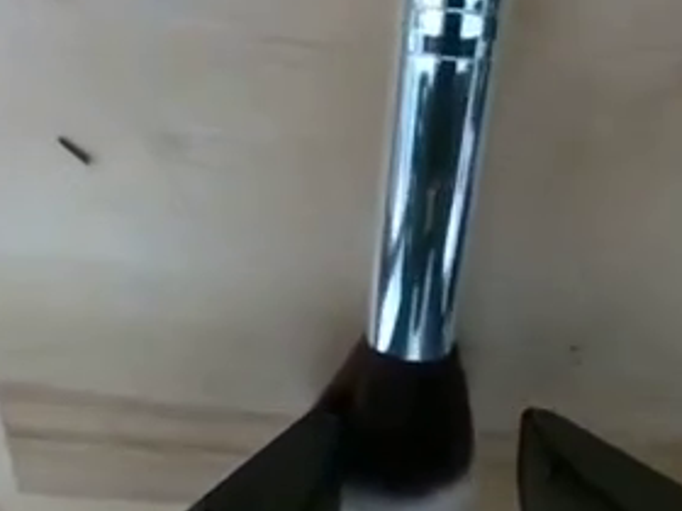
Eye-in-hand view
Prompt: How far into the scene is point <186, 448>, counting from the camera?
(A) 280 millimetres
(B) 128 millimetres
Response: (B) 128 millimetres

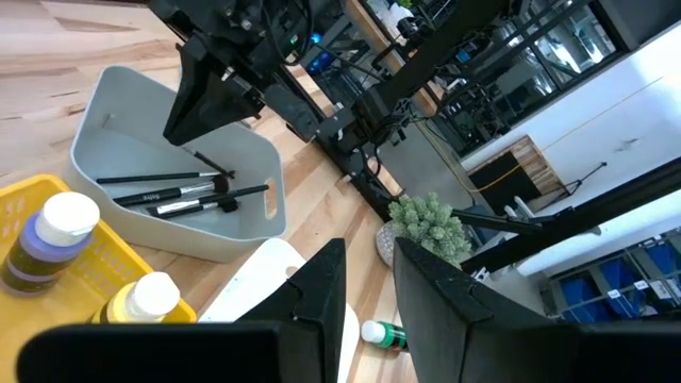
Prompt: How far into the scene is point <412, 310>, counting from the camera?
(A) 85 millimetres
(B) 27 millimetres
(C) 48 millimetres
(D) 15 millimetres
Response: (A) 85 millimetres

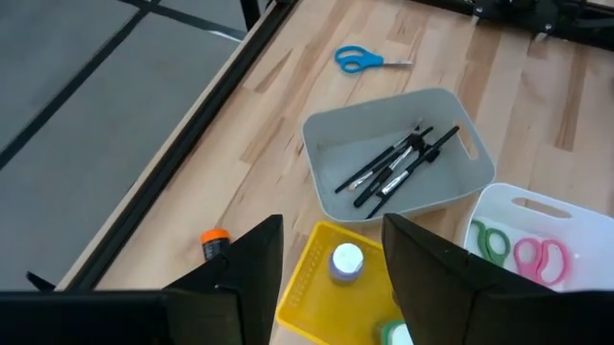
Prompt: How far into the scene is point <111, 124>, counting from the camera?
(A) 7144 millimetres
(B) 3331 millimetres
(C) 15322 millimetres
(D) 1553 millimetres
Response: (D) 1553 millimetres

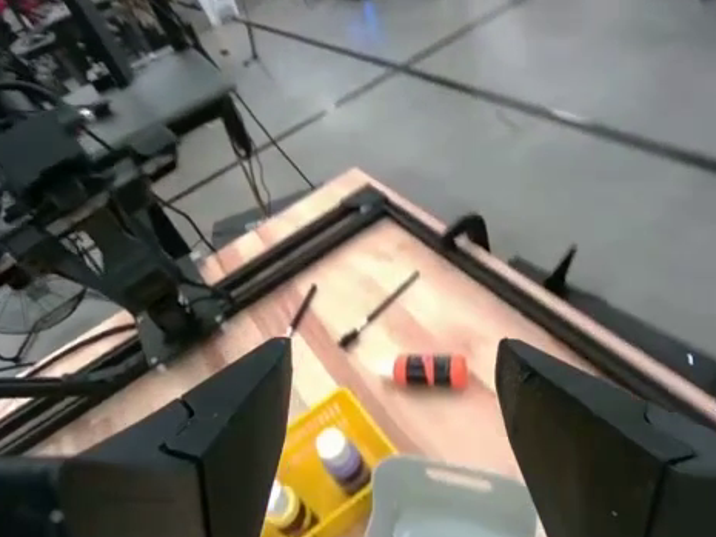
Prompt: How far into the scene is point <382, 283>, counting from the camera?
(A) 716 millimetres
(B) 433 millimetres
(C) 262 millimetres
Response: (A) 716 millimetres

